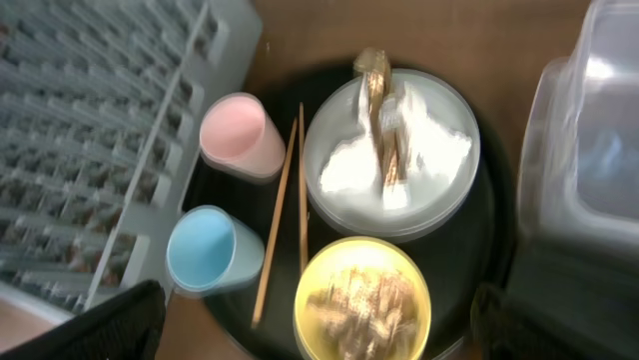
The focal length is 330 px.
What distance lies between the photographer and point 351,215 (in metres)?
0.353

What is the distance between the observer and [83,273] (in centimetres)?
43.9

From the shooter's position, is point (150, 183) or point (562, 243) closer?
point (562, 243)

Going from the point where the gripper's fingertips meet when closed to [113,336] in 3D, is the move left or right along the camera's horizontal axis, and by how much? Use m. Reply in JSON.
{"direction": "left", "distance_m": 0.045}

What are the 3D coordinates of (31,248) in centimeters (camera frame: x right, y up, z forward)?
(-42.4, -10.3, 47.7)

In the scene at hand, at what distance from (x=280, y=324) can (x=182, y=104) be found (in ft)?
0.899

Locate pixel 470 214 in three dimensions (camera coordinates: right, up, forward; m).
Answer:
(0.153, -0.035, 0.321)

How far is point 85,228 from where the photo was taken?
45.8 centimetres

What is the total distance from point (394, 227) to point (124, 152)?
0.401 m

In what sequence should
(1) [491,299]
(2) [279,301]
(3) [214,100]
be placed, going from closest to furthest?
1. (1) [491,299]
2. (2) [279,301]
3. (3) [214,100]

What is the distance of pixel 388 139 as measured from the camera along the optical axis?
1.065 feet

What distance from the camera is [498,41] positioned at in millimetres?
374

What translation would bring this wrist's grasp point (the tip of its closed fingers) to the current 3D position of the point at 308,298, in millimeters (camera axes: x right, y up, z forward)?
(-8, -79, 214)

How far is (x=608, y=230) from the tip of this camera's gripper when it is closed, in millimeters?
218

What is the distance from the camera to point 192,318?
38.3 centimetres

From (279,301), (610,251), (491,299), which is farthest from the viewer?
(279,301)

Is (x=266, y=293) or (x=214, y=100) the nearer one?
(x=266, y=293)

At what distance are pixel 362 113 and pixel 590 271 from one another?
25.7 cm

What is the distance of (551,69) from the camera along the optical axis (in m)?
0.333

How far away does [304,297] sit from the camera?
306mm

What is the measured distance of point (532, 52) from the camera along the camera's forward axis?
1.175 feet

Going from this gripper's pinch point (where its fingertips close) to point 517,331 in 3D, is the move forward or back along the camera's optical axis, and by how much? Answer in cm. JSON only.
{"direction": "back", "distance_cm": 2.2}

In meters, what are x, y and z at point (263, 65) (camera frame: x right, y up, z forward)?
(-0.078, 0.165, 0.471)

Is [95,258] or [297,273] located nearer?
[297,273]

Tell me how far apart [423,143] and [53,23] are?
0.678 m

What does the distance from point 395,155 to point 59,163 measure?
520 millimetres

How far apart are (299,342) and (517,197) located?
25.9 centimetres
